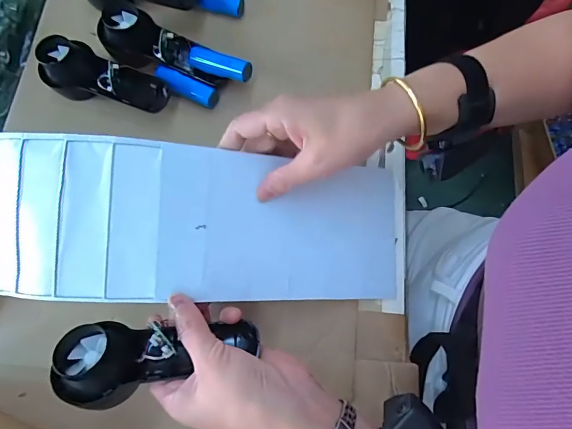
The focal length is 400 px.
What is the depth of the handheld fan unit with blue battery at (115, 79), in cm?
43.8
